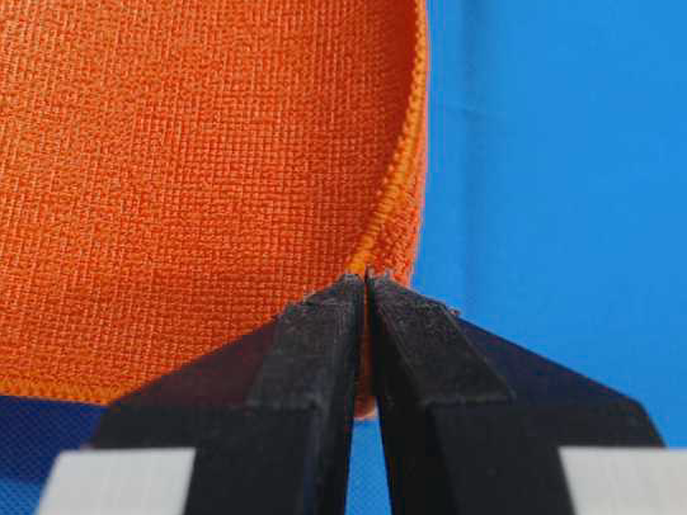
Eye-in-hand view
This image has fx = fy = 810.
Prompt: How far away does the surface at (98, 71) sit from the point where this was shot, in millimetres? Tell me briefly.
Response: 216 millimeters, roughly.

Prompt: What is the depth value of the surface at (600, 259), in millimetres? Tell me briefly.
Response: Roughly 242 millimeters from the viewpoint.

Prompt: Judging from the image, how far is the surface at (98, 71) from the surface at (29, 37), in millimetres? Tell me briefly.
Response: That's roughly 22 millimeters.

